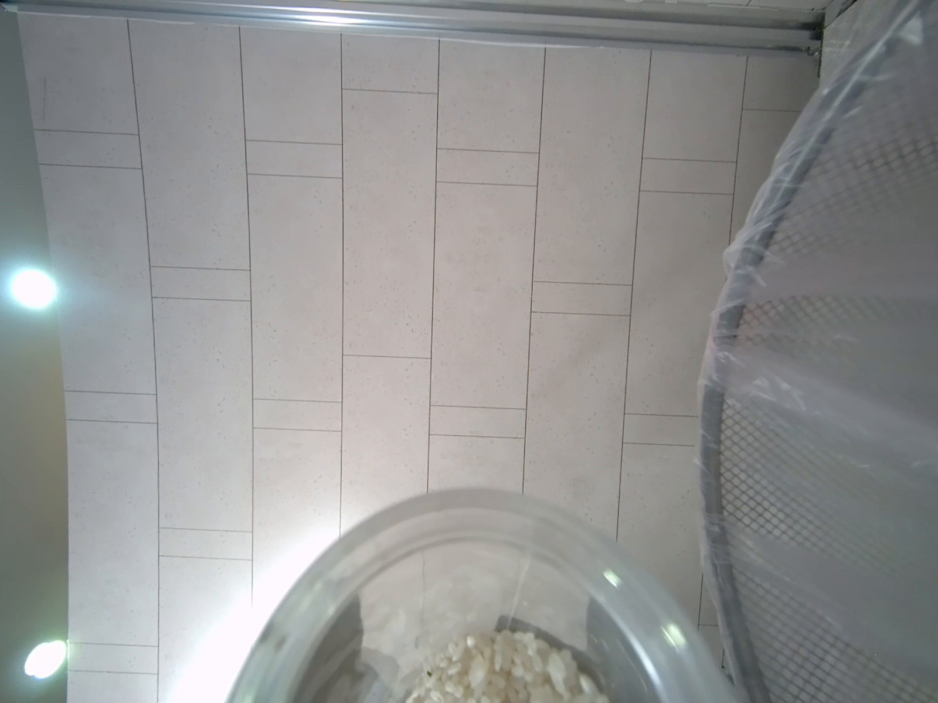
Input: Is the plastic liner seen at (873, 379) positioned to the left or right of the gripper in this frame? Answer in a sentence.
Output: In this image, the plastic liner seen at (873, 379) sits on the gripper's right.
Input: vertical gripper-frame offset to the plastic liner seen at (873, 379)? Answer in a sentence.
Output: The gripper's vertical error to the plastic liner seen at (873, 379), expressed in its own frame, is 2.1 cm up.
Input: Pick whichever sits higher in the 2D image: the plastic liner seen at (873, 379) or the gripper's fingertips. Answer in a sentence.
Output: In the 2D image, the plastic liner seen at (873, 379) appears higher than the gripper's fingertips.
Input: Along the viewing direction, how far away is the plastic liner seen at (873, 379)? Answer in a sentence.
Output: Looking through the camera, the plastic liner seen at (873, 379) is about 14.6 cm away.
